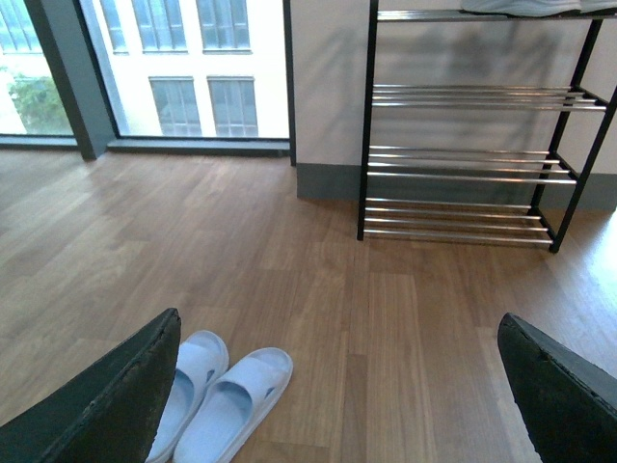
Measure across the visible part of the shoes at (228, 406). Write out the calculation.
Real size ≈ 10.5 cm
Edge pixels: (208, 390), (256, 428)
Size in pixels = √((256 − 208)² + (428 − 390)²) = 61 px
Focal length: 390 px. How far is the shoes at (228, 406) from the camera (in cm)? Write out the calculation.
Depth = focal length × real size / size in pixels = 390 × 10.5 / 61 = 67.1 cm
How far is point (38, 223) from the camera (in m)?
1.193
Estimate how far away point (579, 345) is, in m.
0.718
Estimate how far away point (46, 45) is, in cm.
144.1
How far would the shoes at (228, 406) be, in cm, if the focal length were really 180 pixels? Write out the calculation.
Depth = focal length × real size / size in pixels = 180 × 10.5 / 61 = 31.0 cm
